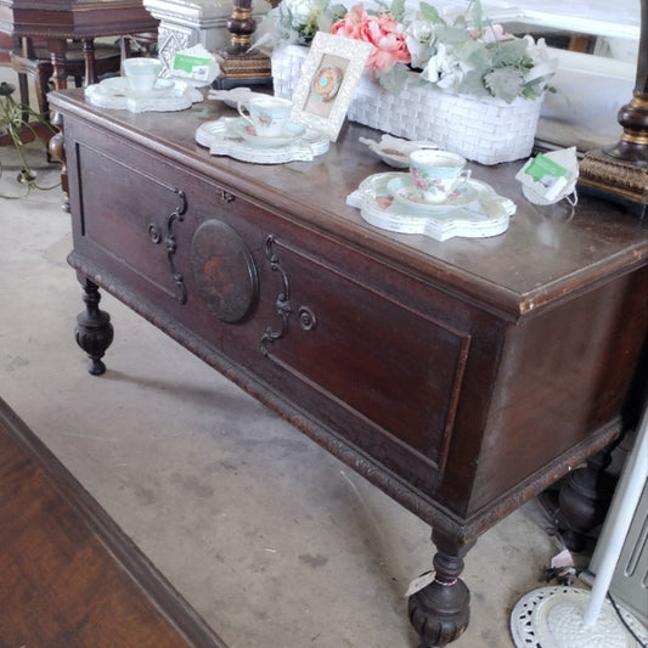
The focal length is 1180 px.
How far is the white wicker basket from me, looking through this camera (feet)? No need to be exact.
The white wicker basket sits about 7 ft away.
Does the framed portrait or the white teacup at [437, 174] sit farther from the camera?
The framed portrait.
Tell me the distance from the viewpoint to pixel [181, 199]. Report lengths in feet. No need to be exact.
7 ft.
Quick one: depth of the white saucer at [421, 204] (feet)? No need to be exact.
About 6 ft from the camera.
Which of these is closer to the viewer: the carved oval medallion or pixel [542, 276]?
It's pixel [542, 276].
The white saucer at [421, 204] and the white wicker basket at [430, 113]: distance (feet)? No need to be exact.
Approximately 1 ft.
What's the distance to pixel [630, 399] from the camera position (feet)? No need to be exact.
Its depth is about 7 ft.
